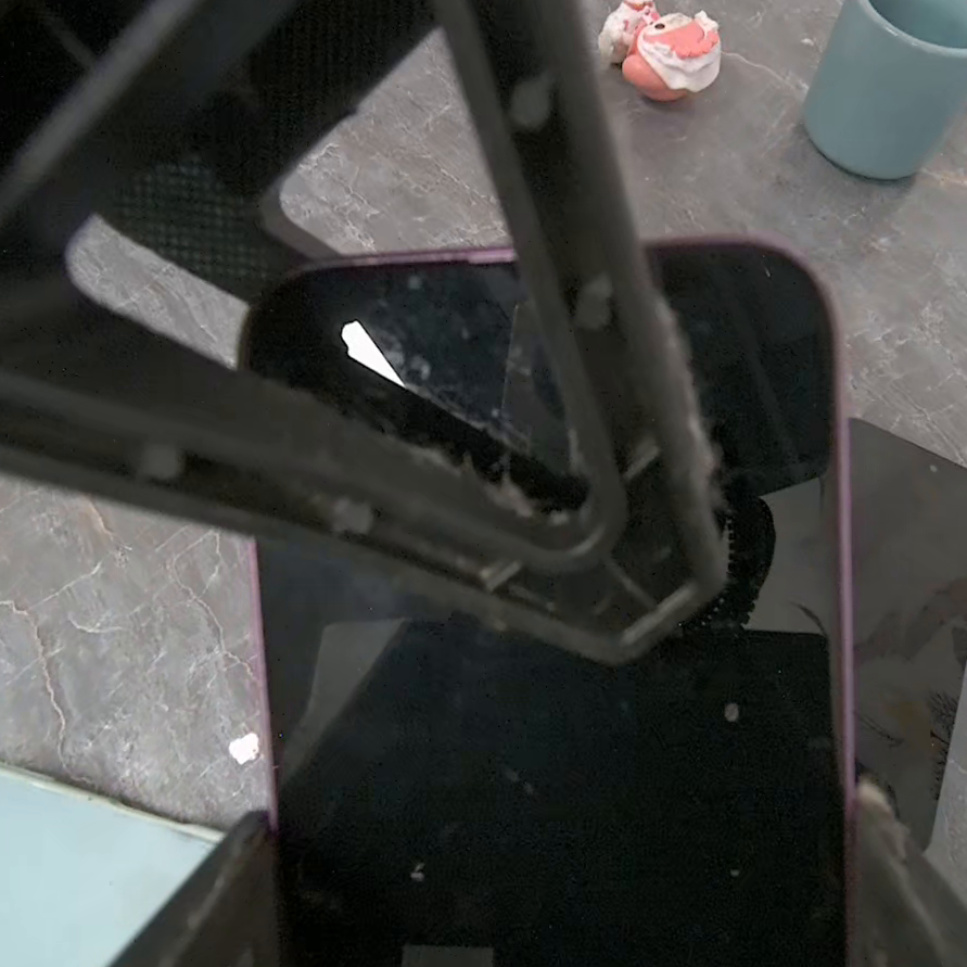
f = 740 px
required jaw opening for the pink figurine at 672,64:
2 inches.
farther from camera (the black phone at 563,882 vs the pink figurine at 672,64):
The pink figurine.
